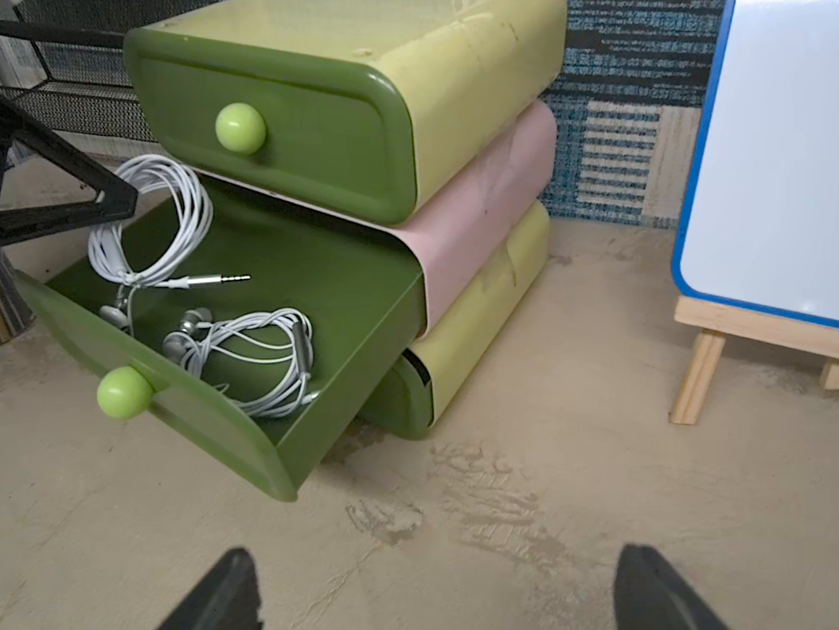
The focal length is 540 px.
Estimate the gripper-frame move that brings the fingertips to the top drawer at (376, 68). Use centimeters.
My fingers reach the top drawer at (376, 68) once I move 2.9 centimeters to the left, 5.9 centimeters up and 17.9 centimeters forward.
Estimate the gripper-frame move that brings the fingertips to the light-green knob at (238, 122). Use centimeters.
My fingers reach the light-green knob at (238, 122) once I move 10.4 centimeters to the left, 3.2 centimeters up and 21.0 centimeters forward.
